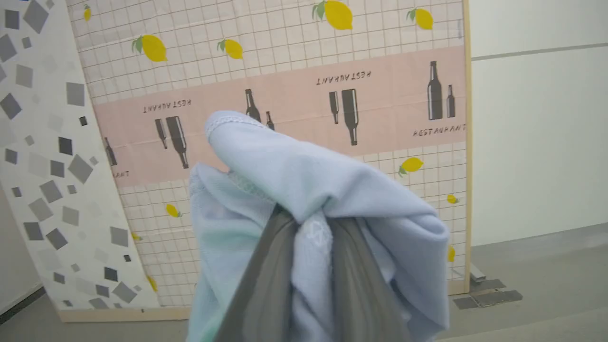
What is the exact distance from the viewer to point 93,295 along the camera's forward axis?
3.134 feet

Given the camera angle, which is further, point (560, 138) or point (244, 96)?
point (560, 138)

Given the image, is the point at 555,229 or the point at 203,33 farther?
the point at 555,229

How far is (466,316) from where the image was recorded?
0.80 meters

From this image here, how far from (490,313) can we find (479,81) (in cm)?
87.5

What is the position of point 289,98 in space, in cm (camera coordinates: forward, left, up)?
(75.4, 4.1, 20.7)

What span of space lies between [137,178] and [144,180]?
2.9 centimetres

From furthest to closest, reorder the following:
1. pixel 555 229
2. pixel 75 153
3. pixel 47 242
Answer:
pixel 555 229, pixel 47 242, pixel 75 153

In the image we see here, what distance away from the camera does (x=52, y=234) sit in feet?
2.91

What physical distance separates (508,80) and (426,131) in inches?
18.98

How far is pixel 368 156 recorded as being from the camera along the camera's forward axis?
0.78 m

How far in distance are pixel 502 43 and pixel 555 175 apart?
62.5cm

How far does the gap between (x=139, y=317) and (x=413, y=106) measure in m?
1.40

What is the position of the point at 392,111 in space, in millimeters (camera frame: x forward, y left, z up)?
(754, -292, 164)

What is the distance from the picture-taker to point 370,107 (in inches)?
29.67

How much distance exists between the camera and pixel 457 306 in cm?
84.1

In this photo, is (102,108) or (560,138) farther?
(560,138)

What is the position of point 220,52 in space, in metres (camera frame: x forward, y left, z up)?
(0.725, 0.260, 0.347)

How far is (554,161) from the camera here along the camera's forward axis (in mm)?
946

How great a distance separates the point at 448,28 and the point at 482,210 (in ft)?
2.56

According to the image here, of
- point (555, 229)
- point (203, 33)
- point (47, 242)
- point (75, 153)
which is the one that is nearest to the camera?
point (203, 33)

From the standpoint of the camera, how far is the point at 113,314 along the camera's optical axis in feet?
3.21

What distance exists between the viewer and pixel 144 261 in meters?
0.90
